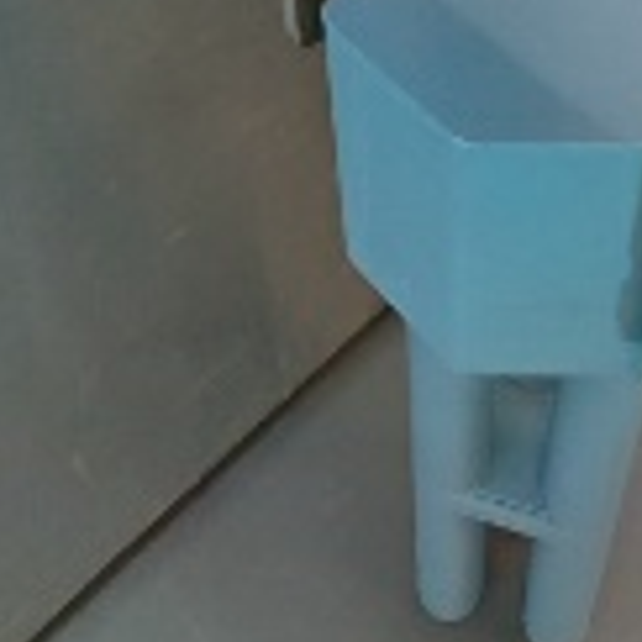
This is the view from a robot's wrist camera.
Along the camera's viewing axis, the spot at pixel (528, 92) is 13 centimeters out.
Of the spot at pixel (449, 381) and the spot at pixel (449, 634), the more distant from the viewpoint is the spot at pixel (449, 634).
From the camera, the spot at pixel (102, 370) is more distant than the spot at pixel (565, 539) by 5 centimeters.
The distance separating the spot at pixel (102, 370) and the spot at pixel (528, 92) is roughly 15 centimeters.
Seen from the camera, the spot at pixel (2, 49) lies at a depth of 23 centimeters.
